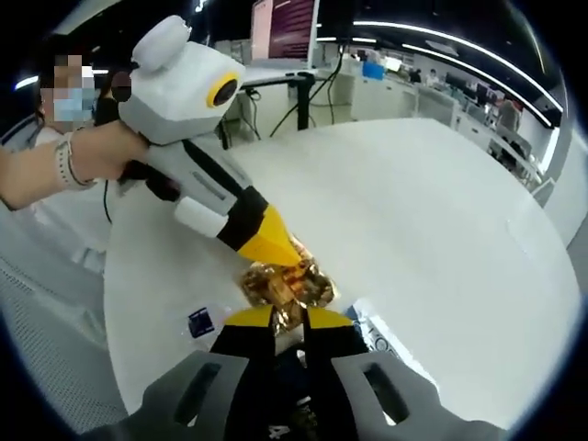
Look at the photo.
- distance from the small dark blue sachet at (x=201, y=322) to the crumpled gold foil packet at (x=288, y=285) (inches)? A rough figure will do. Answer in JSON.
- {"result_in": 3}
- distance from point (x=304, y=66) to point (x=354, y=373) (inches)? A rough figure will do. Answer in JSON.
- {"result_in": 16}
- distance from point (x=239, y=207) to point (x=359, y=193) (inches)? A rough figure will do. Answer in JSON.
- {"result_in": 7}
- distance from point (x=171, y=265) to point (x=447, y=154) (inches)? A rough figure will do. Answer in JSON.
- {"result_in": 24}
- What's the depth to point (x=457, y=191) (inches)? A rough figure will do. Answer in JSON.
- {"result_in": 10}
- What depth does the camera see the small dark blue sachet at (x=201, y=322) at (inches)? A rough figure will do. Answer in JSON.
- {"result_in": 5}
- What's the camera's distance to the crumpled gold foil packet at (x=288, y=285) (inches)? A rough figure will do. Answer in JSON.
- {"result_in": 6}
